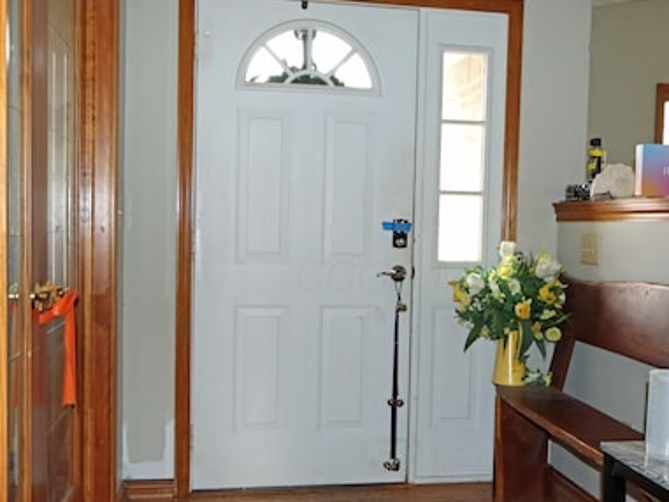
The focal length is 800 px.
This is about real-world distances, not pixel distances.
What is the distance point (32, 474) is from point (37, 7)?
3.86 feet

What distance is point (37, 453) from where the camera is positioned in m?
2.15

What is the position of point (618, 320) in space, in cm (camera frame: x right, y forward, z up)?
(102, 280, -25)

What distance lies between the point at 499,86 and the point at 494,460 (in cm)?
161

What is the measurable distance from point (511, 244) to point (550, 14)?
1055 millimetres

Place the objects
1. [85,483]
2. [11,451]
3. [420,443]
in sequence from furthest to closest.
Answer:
[420,443]
[85,483]
[11,451]

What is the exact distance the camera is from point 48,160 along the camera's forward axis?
228 cm

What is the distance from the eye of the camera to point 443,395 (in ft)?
11.4

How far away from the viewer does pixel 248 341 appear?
3.38 m

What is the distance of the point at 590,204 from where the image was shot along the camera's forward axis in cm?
311

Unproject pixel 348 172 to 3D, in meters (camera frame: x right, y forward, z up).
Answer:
(0.06, 3.40, 0.33)

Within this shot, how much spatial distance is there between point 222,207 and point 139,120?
465mm

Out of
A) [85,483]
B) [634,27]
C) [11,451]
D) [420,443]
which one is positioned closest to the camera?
[11,451]

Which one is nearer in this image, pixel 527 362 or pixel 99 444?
pixel 99 444

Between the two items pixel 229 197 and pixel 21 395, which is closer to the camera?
pixel 21 395

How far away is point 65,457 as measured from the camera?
263 cm

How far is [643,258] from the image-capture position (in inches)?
107

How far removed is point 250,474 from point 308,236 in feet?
3.39

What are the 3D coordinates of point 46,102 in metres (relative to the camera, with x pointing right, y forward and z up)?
(-0.77, 2.24, 0.40)

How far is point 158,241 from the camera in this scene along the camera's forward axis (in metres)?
3.28

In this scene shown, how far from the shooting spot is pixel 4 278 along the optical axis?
1.51 meters

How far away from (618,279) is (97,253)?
1893mm

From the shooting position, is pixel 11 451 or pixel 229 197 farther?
pixel 229 197
